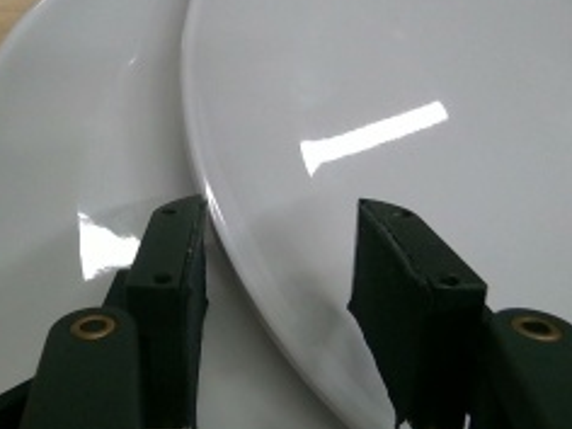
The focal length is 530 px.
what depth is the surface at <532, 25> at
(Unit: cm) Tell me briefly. 19.4 centimetres or so.
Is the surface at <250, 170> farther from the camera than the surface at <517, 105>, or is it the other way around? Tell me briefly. Looks like the surface at <517, 105>.
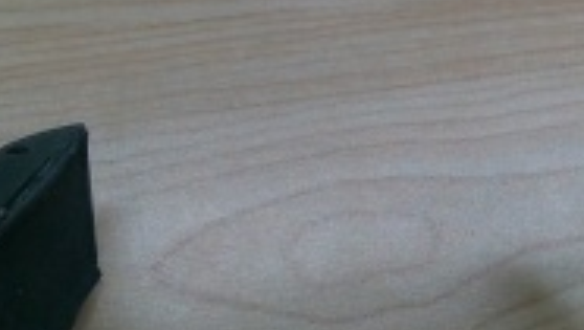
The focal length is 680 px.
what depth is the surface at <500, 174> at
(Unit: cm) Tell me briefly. 11.8 centimetres or so.
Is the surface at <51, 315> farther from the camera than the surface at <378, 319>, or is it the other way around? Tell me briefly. Looks like the surface at <378, 319>.
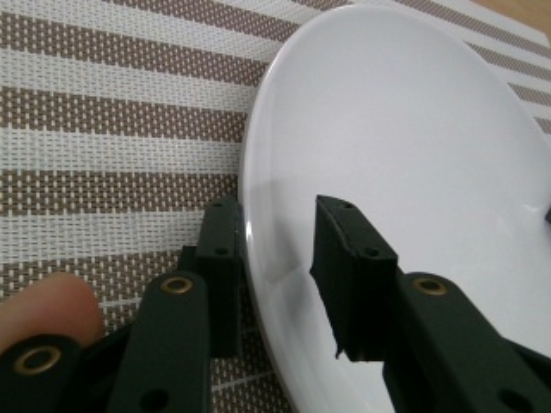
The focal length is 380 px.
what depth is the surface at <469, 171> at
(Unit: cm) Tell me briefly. 18.9 centimetres or so.
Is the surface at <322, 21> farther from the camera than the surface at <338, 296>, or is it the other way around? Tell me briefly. Looks like the surface at <322, 21>.
